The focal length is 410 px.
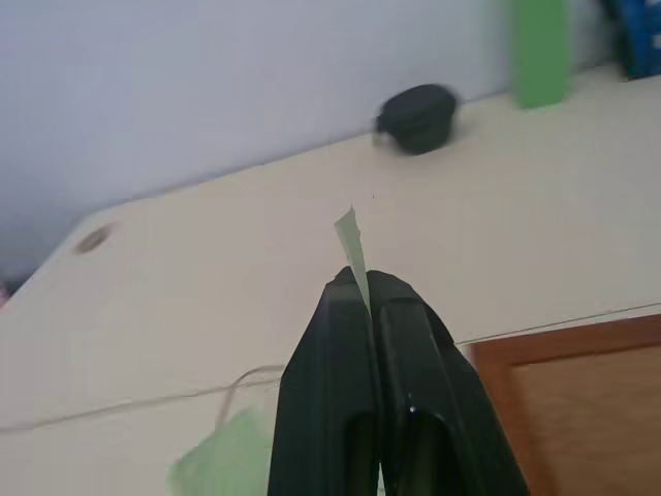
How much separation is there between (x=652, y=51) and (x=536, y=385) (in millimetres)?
445

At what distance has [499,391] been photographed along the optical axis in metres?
0.207

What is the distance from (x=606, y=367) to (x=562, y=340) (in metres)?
0.023

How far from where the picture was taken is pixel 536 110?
481 mm

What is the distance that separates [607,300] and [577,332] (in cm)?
4.4

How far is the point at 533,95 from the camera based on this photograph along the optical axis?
18.67 inches

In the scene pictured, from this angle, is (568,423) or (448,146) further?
(448,146)

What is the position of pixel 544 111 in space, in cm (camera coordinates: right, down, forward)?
(25.2, -16.4, 47.2)

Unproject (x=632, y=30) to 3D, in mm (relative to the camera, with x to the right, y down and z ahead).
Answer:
(324, -236, 429)

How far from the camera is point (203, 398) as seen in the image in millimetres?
278

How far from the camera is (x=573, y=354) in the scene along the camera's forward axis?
20.9 cm

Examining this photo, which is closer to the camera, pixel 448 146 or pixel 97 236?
pixel 448 146

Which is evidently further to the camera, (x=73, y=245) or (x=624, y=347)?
(x=73, y=245)

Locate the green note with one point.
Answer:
(352, 239)

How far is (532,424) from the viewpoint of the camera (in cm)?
18.9

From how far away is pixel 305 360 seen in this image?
6.9 cm

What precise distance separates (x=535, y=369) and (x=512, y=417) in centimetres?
3.1

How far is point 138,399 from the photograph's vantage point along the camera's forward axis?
302 mm
